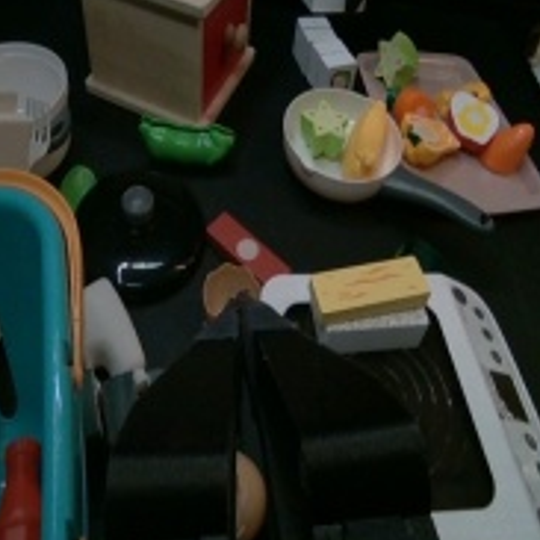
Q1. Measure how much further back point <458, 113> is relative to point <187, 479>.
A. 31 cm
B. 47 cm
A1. B

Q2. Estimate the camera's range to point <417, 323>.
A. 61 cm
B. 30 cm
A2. B

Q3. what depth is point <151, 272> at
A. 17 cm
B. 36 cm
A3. B

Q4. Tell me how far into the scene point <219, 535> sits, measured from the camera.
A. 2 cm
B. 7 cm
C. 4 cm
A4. B

